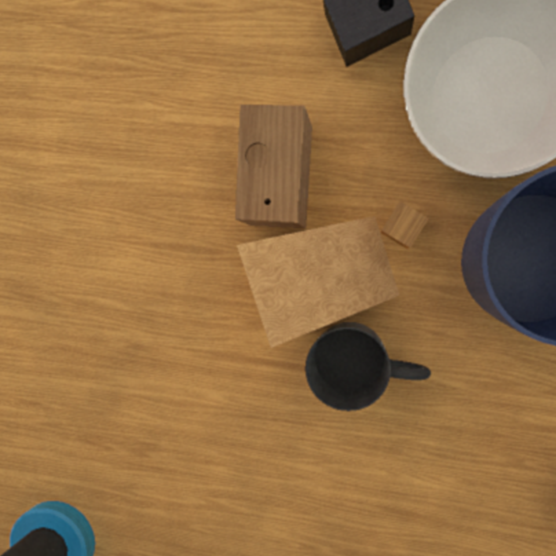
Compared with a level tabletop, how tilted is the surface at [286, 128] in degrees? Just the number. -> 0
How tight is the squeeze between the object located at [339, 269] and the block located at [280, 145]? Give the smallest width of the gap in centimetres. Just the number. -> 1
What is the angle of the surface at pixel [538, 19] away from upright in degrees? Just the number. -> 41
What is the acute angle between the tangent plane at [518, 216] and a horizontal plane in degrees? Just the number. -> 0
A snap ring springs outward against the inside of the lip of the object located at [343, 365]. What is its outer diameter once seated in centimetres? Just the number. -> 7
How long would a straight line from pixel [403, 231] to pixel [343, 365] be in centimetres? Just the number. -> 14
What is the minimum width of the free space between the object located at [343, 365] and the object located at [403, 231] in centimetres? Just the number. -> 8
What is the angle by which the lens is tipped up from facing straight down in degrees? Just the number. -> 10
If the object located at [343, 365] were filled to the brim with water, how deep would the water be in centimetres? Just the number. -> 5
